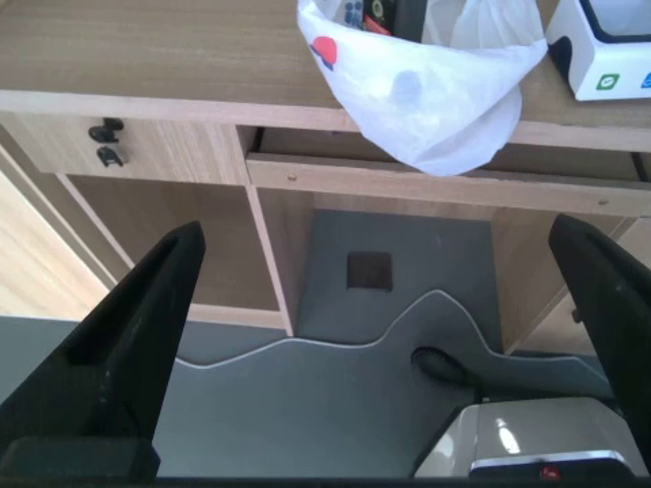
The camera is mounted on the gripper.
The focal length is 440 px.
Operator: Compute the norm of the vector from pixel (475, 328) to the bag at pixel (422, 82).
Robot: roughly 82.5 centimeters
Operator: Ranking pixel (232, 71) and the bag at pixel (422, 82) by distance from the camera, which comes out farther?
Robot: The more distant is pixel (232, 71).
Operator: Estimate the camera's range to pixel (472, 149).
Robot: Close to 42.0 centimeters.
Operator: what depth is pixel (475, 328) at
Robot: Maybe 108.4 centimeters.
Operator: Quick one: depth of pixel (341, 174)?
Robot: Roughly 57.4 centimeters.
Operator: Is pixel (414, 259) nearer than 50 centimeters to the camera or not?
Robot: no
